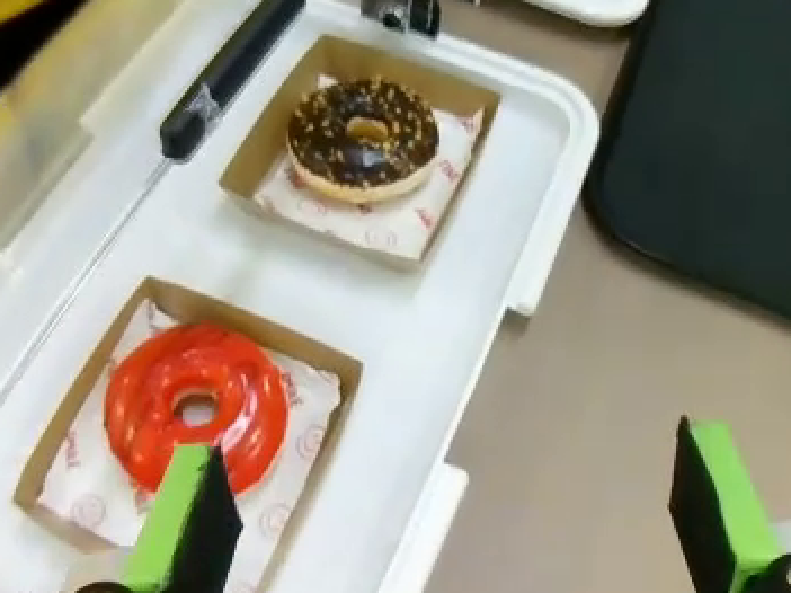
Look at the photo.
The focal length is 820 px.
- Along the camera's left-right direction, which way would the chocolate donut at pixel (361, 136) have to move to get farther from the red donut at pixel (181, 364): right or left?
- Right
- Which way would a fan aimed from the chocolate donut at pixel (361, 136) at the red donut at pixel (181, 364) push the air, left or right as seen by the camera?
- Left
